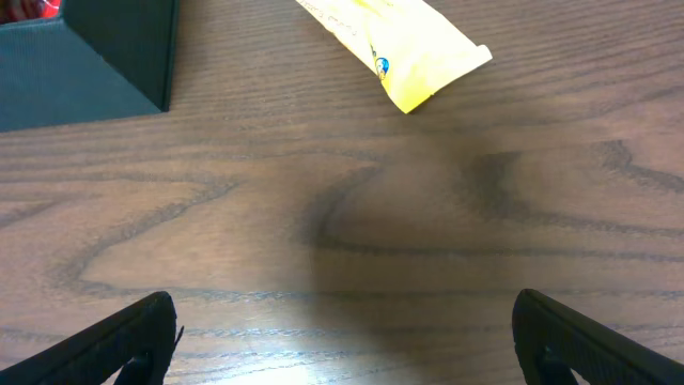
Input: The spot at pixel <22, 76> farther than the spot at pixel <146, 308> by?
Output: 88 millimetres
Input: Does the spot at pixel <508, 270> sit beyond the 80 millimetres mark from the camera? Yes or no?
Output: Yes
Input: I want to know how far the spot at pixel <363, 308> is from the camera.
Output: 175 millimetres
Input: Given 89 millimetres, is the spot at pixel <261, 336> nearer the camera than that? Yes or no?
Output: No
Input: Camera-to-spot at pixel <354, 157> range?
Output: 200 millimetres
Input: Find the depth of the spot at pixel <199, 256>.
Output: 190 millimetres
